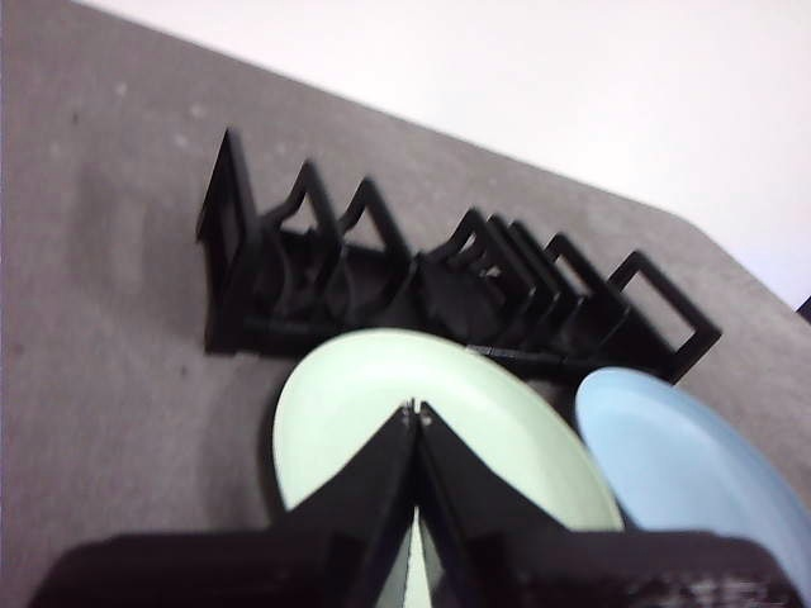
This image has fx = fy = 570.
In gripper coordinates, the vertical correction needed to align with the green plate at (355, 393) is 10 centimeters down.
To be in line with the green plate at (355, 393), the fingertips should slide 4 centimeters to the left.
